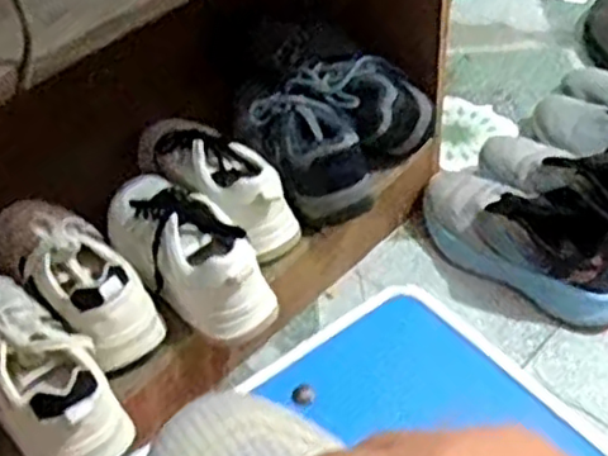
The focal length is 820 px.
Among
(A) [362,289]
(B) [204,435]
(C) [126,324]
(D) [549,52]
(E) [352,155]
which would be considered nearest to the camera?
(B) [204,435]

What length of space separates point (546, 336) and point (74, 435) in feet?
1.755

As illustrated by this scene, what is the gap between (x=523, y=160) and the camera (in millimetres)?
1060

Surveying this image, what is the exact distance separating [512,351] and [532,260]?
0.106 m

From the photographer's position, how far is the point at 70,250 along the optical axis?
799 millimetres

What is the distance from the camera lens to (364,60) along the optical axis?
93.7cm

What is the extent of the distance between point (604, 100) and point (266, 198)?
23.61 inches

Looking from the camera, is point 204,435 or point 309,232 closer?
point 204,435

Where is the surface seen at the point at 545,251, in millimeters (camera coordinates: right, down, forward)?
(269, 26, 906)

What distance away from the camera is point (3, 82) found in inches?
21.52

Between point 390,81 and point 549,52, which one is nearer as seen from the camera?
point 390,81

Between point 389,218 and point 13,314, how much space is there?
47.8 centimetres

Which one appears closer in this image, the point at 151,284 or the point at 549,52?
the point at 151,284

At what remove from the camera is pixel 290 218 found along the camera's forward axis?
2.937 feet

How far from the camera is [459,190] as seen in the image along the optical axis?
3.392 feet

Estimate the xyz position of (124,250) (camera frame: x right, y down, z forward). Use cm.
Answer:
(-18.8, 2.3, 86.6)

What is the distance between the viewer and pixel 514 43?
1391 millimetres

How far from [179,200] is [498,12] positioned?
33.44 inches

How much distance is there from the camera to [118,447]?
0.711 m

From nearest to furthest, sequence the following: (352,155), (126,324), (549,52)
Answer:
(126,324), (352,155), (549,52)

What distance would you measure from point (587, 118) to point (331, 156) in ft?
1.453

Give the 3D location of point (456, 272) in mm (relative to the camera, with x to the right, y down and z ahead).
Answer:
(190, 56, 1012)

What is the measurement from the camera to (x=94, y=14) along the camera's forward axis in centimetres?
59.5
